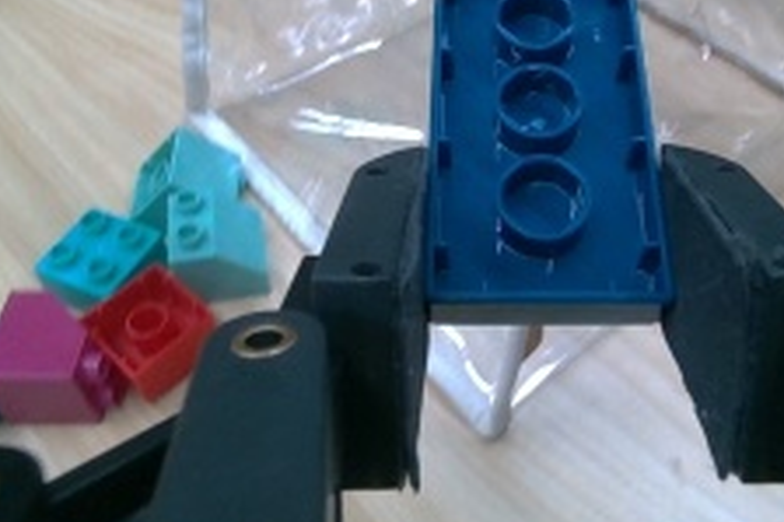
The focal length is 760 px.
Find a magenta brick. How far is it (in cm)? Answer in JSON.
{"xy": [47, 376], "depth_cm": 22.6}
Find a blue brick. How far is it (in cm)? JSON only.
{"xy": [547, 250], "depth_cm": 9.4}
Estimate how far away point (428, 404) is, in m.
0.262
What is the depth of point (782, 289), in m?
0.069
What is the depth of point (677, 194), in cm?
9.1
